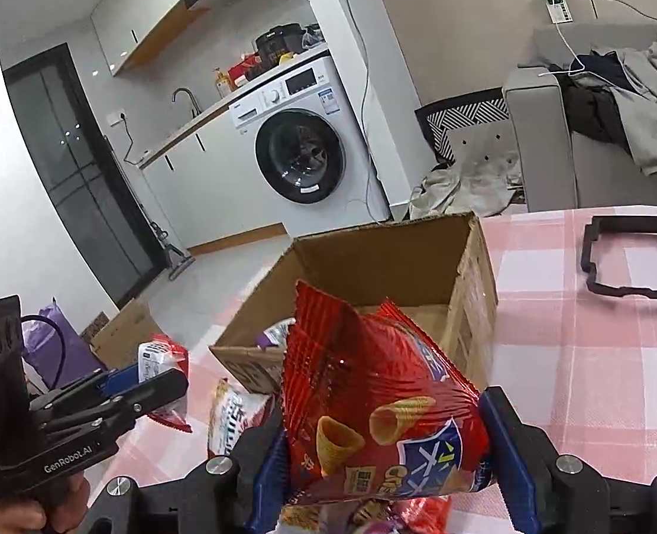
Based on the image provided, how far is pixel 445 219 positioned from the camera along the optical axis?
29.2 cm

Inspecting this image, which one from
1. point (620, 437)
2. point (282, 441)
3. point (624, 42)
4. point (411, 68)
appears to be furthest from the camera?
point (411, 68)

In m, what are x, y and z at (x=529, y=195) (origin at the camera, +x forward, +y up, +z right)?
(1.205, 0.291, 0.746)

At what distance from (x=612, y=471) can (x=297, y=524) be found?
205 millimetres

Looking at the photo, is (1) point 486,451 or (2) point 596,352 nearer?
(1) point 486,451

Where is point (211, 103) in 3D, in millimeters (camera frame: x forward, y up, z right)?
(2726, 1376, -1025)

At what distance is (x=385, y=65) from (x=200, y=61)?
5.846 feet

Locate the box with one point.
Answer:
(276, 335)

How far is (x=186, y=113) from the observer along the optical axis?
9.520ft

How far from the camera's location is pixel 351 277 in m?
0.383

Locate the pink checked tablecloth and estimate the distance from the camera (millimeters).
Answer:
(643, 400), 173 millimeters

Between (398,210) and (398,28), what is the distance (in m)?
1.148

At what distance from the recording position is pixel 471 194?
1.685m

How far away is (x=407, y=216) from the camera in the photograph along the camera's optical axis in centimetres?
168.8

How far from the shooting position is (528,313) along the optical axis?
303 mm

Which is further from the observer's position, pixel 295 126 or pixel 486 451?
pixel 295 126

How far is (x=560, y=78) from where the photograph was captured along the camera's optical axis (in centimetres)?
103.4

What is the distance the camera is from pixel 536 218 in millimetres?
432

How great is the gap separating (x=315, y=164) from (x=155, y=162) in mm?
1552
